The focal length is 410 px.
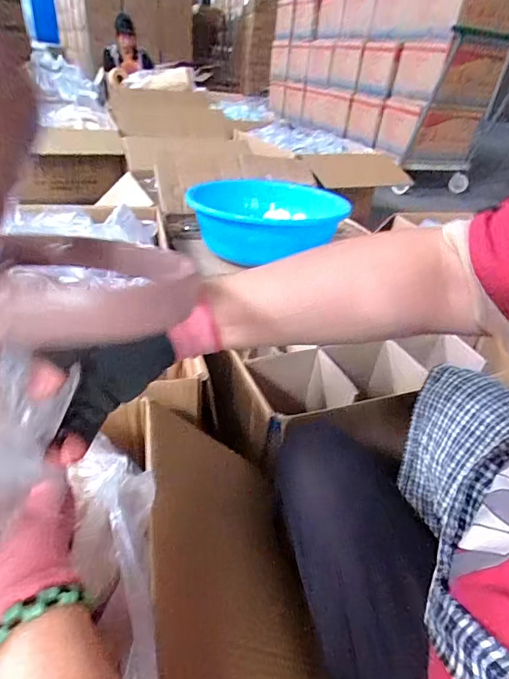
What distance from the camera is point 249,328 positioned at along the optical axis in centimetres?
28.9

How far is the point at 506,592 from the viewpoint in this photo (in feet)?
0.68

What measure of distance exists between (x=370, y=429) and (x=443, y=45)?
2.25 metres

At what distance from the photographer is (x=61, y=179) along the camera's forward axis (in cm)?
189.4

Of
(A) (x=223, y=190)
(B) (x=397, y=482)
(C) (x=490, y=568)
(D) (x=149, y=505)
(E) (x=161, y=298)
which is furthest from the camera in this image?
(A) (x=223, y=190)

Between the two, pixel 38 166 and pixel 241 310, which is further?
pixel 38 166

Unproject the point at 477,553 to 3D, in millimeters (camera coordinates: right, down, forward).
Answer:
(133, 127, 243)

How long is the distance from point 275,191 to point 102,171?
1.14m

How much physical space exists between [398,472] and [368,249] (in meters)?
0.43

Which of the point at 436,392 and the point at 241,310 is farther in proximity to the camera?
the point at 436,392

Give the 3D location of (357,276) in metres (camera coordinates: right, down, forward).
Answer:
(0.071, -0.043, 0.283)

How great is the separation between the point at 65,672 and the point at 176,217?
4.063 feet

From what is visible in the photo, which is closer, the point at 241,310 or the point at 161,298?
the point at 161,298

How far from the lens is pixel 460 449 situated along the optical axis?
1.637ft

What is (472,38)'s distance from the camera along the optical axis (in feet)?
6.77

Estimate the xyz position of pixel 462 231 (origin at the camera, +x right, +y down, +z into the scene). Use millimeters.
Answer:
(138, -72, 271)

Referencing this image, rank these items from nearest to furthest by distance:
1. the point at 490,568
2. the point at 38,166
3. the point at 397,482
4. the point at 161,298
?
the point at 161,298 → the point at 490,568 → the point at 397,482 → the point at 38,166

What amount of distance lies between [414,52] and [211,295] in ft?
8.42

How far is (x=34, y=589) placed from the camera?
0.24m

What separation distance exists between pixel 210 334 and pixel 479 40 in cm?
268.1

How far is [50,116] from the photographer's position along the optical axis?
2.04 metres

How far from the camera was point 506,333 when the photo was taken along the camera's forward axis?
275 mm

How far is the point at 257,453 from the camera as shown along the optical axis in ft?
1.98
